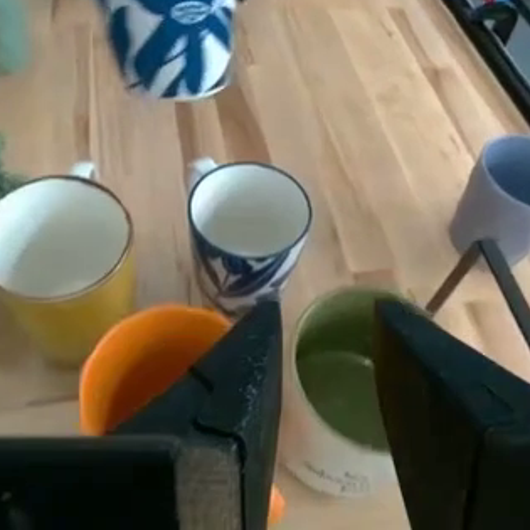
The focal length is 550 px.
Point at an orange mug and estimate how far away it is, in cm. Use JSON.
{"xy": [153, 345], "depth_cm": 29.8}
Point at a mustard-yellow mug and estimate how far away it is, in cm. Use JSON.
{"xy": [53, 243], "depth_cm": 36.9}
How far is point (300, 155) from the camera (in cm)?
56.9
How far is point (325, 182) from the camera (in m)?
0.550
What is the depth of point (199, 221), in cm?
38.0
